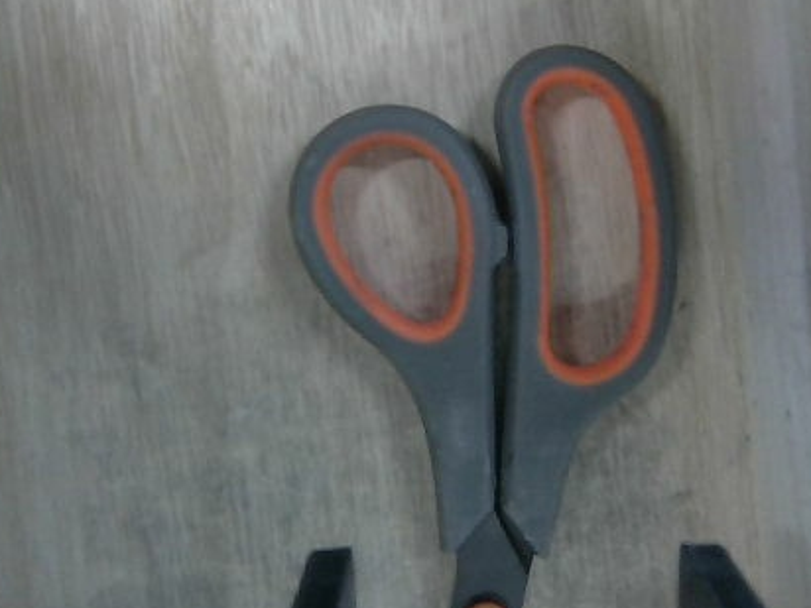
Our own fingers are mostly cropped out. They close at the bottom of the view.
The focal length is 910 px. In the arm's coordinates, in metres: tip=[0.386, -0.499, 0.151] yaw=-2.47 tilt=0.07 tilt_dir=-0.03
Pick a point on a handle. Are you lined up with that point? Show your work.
Handle: at (558, 396)
Where the gripper would land: (513, 534)
Offset right in the picture: about 0.010 m
Offset up in the picture: about 0.028 m
Picture right, in the arm's axes = (cos(yaw), sin(yaw)) = (cos(-2.47), sin(-2.47)) = (-0.783, -0.622)
Picture up, in the arm's axes = (-sin(yaw), cos(yaw)) = (0.622, -0.783)
Move = offset right * picture right + offset up * picture up = 0.010 * (-0.783, -0.622) + 0.028 * (0.622, -0.783) = (0.010, -0.028) m
Target = tip + move = (0.386, -0.499) + (0.010, -0.028) = (0.396, -0.527) m
Distance to move = sqrt(0.010^2 + (-0.028)^2) = 0.030 m
Lined up (within 0.02 m)? 0.030 >= 0.02, so no
